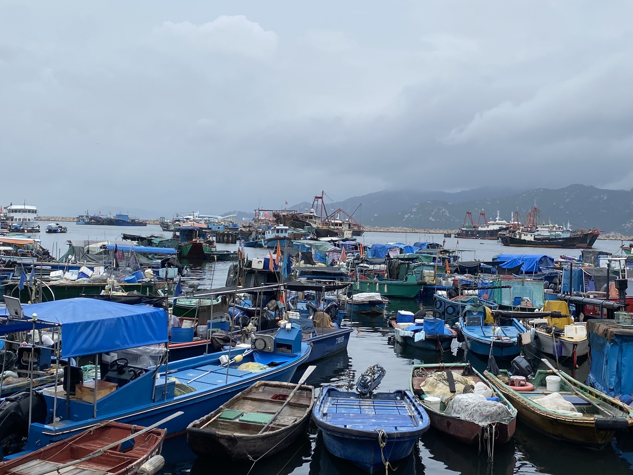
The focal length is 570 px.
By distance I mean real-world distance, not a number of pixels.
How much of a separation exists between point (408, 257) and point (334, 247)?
24.3m

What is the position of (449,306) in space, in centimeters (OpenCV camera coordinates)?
(791, 410, 3282)

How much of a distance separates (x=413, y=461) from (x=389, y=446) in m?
1.92

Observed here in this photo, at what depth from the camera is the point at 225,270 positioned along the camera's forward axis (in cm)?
6866

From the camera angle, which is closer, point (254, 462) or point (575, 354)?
point (254, 462)

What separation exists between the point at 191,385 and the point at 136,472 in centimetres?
525

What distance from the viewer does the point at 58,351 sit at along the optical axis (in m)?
12.7

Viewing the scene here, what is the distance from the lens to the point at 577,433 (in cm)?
1379

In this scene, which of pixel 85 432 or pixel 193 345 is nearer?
pixel 85 432

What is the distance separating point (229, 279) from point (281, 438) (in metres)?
27.3

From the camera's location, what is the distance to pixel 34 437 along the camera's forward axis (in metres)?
12.7

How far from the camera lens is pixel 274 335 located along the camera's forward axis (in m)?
21.0

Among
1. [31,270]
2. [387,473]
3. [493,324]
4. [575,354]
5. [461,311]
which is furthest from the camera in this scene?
[31,270]

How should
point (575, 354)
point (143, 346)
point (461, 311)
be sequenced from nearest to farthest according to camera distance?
1. point (143, 346)
2. point (575, 354)
3. point (461, 311)

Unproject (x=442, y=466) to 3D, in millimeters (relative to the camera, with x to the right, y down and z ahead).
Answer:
(3117, 5635, 13570)

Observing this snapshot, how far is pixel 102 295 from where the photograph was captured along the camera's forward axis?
1323 inches

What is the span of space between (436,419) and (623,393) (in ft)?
18.3

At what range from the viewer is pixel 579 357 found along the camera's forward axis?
22892mm

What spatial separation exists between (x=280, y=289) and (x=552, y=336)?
1243cm

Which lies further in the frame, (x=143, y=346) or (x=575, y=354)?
(x=575, y=354)

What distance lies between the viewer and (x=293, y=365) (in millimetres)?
19833

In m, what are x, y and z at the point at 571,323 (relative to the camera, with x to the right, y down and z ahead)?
(12.54, 4.23, 26.42)

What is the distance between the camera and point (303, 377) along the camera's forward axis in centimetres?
1774
